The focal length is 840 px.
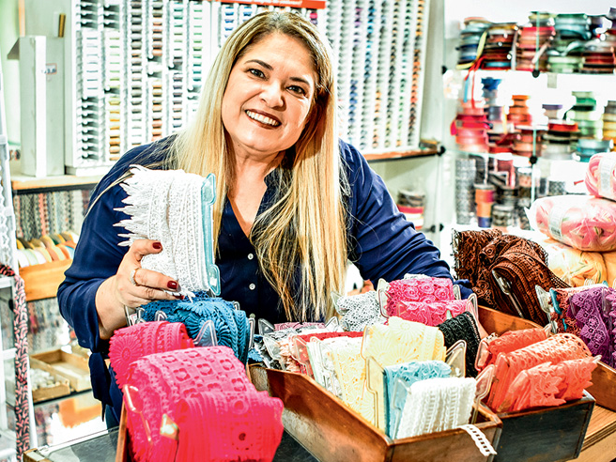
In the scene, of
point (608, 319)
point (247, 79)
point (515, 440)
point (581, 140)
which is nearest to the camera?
point (515, 440)

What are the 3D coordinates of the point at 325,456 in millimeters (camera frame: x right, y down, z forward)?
(27, 355, 1319)

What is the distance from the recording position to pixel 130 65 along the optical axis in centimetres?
345

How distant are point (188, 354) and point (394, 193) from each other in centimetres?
373

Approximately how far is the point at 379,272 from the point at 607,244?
599 mm

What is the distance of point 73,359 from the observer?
11.8ft

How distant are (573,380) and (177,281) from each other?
67 centimetres

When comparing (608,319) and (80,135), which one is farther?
(80,135)

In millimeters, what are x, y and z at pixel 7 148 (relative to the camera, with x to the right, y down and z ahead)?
(-1026, -280, 2906)

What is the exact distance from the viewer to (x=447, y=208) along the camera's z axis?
4.62 meters

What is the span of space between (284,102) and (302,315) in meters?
0.53

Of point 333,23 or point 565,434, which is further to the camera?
point 333,23

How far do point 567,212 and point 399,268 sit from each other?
462 mm

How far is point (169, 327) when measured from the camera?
4.29ft

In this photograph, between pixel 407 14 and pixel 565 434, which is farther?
pixel 407 14

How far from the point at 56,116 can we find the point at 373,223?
159 cm

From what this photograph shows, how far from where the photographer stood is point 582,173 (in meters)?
4.01

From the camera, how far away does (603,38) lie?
3.80m

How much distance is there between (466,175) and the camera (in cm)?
453

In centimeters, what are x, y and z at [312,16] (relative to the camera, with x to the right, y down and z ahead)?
(2, -100, 394)

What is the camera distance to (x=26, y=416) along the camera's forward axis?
2.92m

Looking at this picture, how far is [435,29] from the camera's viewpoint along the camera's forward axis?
4565 millimetres

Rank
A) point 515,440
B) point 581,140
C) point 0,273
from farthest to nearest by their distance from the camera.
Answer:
point 581,140, point 0,273, point 515,440
